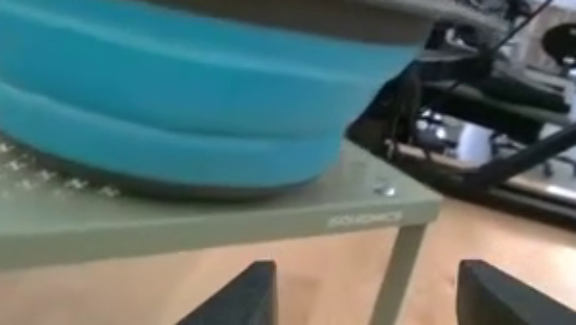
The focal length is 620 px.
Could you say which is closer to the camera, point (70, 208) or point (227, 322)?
point (227, 322)

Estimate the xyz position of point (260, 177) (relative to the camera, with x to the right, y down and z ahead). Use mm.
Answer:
(-9, 5, 207)

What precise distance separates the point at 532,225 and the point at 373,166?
1.648 feet

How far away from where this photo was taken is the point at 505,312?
0.271ft

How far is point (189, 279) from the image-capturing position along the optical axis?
452 mm

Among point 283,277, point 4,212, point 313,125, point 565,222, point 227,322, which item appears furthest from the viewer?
point 565,222

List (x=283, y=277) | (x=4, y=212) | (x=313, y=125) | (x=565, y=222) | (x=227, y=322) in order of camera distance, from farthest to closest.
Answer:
(x=565, y=222)
(x=283, y=277)
(x=313, y=125)
(x=4, y=212)
(x=227, y=322)

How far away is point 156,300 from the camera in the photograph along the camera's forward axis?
417mm

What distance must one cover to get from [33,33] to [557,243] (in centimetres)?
65.2

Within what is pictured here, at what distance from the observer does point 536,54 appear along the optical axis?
4.639 metres

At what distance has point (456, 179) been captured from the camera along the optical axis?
0.751 m

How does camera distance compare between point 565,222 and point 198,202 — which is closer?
point 198,202

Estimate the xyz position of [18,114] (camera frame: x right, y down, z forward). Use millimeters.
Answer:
(-84, -15, 196)

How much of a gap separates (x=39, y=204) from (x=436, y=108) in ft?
3.388

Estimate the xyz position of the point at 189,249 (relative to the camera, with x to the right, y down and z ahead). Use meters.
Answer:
(-0.033, 0.029, 0.208)

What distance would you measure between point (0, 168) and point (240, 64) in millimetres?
94

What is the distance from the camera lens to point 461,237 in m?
0.644

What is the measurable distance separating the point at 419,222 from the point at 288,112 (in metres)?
0.108

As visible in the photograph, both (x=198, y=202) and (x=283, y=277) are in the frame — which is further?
(x=283, y=277)

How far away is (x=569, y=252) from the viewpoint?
67.2cm

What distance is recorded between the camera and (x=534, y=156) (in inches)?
28.42

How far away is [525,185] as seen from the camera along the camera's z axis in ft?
2.644
